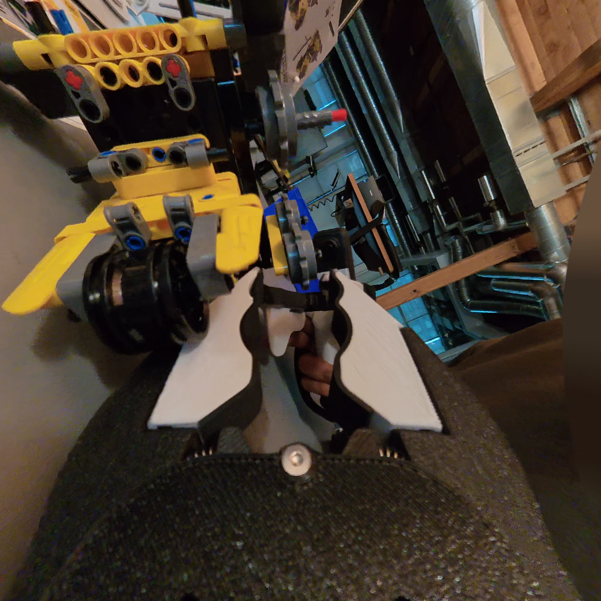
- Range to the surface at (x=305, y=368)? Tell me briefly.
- From the lens, the surface at (x=305, y=368) is about 25.6 centimetres away.
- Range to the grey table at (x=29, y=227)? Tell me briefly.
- From the lens, the grey table at (x=29, y=227) is about 9.8 centimetres away.
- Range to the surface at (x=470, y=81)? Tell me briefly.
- From the lens, the surface at (x=470, y=81) is about 224.2 centimetres away.
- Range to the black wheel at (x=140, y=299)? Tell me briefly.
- From the lens, the black wheel at (x=140, y=299) is about 6.8 centimetres away.
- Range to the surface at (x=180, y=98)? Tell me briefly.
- From the lens, the surface at (x=180, y=98) is about 9.7 centimetres away.
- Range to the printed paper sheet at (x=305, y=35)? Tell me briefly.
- From the lens, the printed paper sheet at (x=305, y=35) is about 34.2 centimetres away.
